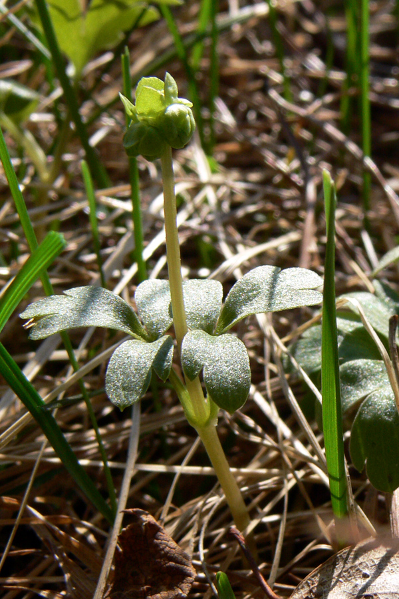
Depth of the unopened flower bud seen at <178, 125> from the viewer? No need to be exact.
5in

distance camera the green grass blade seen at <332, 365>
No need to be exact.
5in

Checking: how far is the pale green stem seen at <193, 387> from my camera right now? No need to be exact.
5in

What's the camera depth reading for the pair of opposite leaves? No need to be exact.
5in

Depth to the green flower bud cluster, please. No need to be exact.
5in

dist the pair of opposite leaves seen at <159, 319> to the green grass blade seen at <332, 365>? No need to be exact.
1in

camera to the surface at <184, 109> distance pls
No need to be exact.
5in

